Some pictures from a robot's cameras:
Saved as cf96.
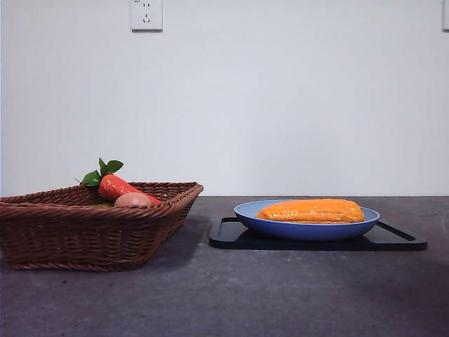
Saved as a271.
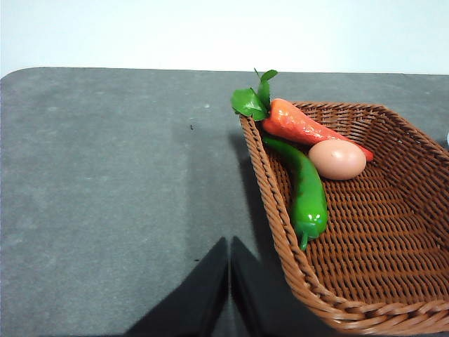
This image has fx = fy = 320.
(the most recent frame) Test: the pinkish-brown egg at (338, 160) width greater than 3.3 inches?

No.

